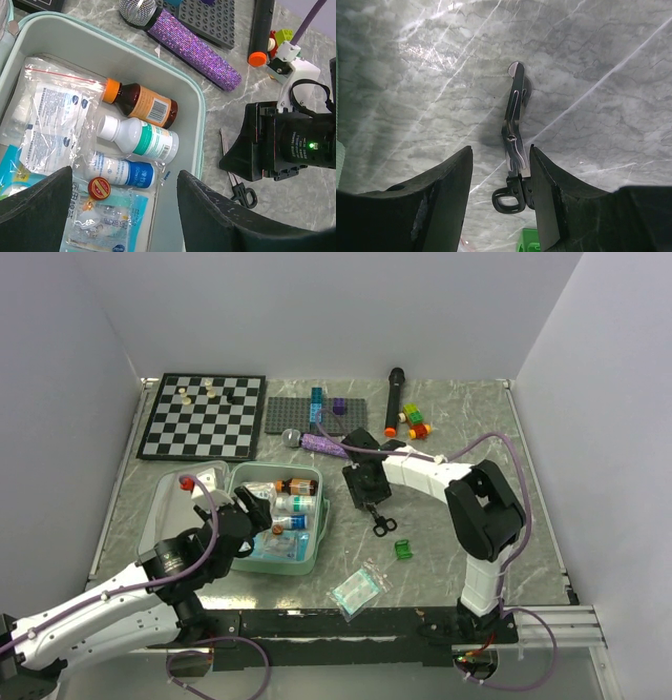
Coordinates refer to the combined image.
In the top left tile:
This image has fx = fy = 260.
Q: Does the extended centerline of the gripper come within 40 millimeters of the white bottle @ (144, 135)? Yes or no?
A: no
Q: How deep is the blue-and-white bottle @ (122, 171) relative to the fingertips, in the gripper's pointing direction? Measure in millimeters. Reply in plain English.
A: Measured along the approach axis, the fingertips are short of the blue-and-white bottle @ (122, 171) by 85 millimeters.
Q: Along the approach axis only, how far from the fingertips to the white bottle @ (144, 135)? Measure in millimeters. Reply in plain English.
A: In the pointing direction, the distance still to close between the jaws and the white bottle @ (144, 135) is 123 millimeters.
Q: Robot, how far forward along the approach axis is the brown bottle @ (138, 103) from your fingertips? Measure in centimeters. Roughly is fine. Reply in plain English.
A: Along the tool axis, the brown bottle @ (138, 103) sits beyond the tool tip by 16 centimeters.
